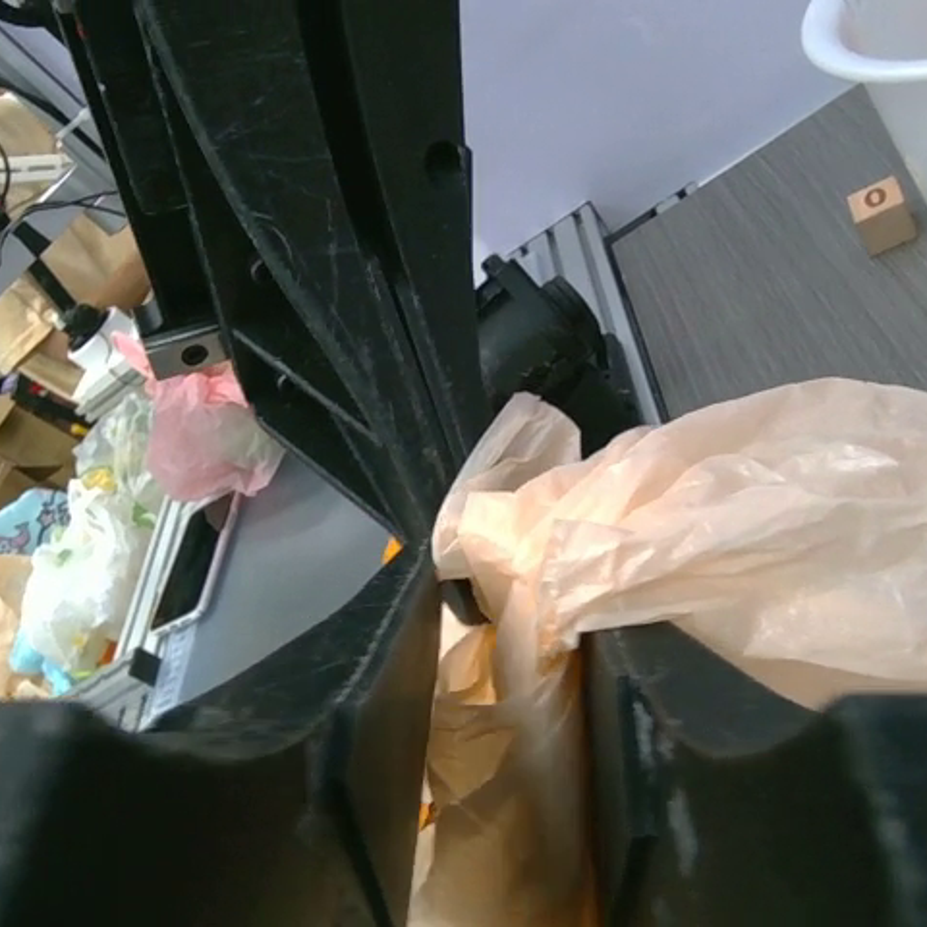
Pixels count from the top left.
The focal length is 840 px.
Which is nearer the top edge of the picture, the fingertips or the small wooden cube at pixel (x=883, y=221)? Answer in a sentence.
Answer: The small wooden cube at pixel (x=883, y=221) is closer to the top edge than the fingertips.
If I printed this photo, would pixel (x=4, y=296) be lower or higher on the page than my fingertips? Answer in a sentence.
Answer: In the photo, pixel (x=4, y=296) appears higher than the fingertips.
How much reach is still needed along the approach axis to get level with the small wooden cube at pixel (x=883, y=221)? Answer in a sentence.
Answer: To be level with the small wooden cube at pixel (x=883, y=221), the gripper must still advance 13.9 inches.
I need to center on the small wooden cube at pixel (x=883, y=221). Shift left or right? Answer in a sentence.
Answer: To center on the small wooden cube at pixel (x=883, y=221), the arm must translate right.
